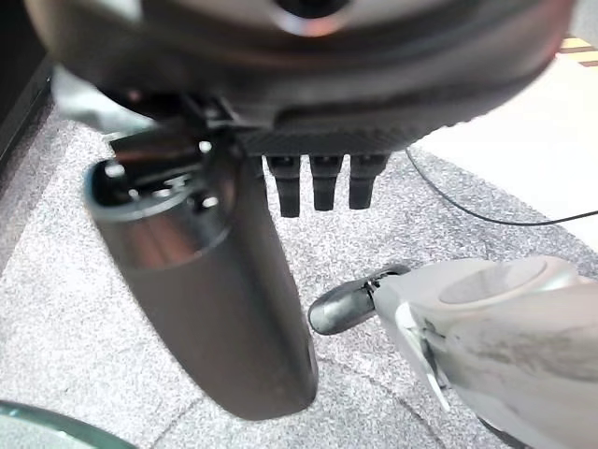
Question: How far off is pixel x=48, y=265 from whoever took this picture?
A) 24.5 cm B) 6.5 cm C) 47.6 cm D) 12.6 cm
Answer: C

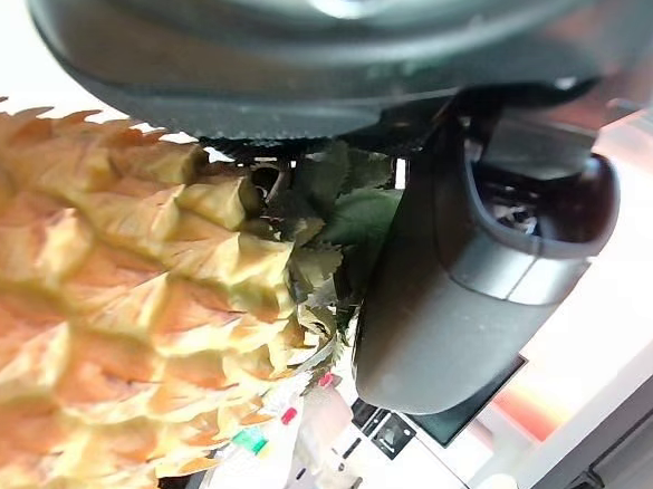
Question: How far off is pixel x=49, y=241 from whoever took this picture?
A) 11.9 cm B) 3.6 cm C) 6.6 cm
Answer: C

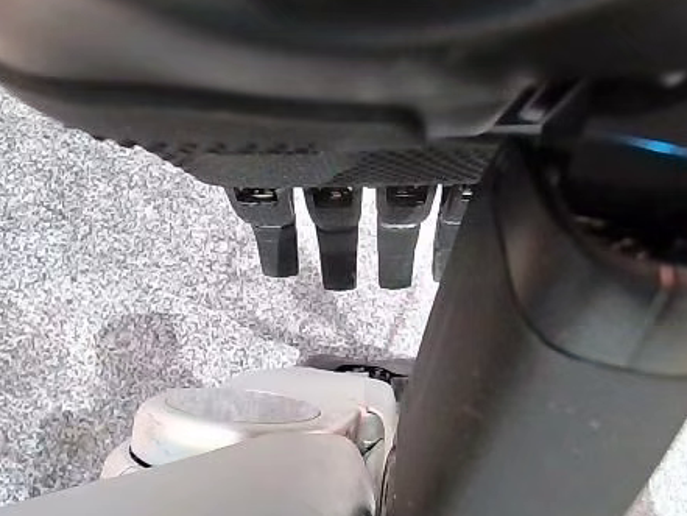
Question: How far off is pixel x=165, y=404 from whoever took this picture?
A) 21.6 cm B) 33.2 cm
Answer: A

